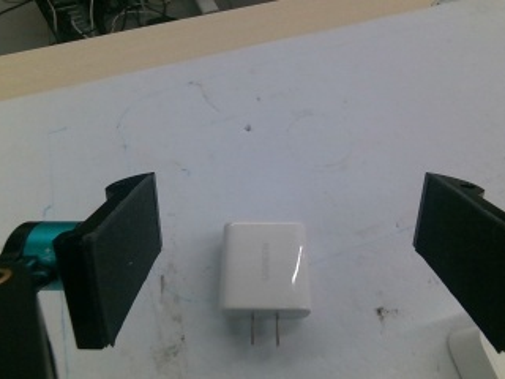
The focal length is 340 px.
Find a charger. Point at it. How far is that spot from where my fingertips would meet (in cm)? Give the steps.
Where the fingertips would meet: pixel (288, 195), depth: about 11.2 cm
Charger: pixel (265, 288), depth: about 17.3 cm
Ahead = object depth - fingertip depth = 17.3 - 11.2 = 6.1 cm
Right of the fingertips: about -0.6 cm
Down from the fingertips: about 4.8 cm
Total distance = sqrt(ahead^2 + right^2 + down^2) = sqrt(6.1^2 + (-0.6)^2 + 4.8^2) = 7.8 cm
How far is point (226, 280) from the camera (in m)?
0.175
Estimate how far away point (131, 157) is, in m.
0.248
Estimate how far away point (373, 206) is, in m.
0.230
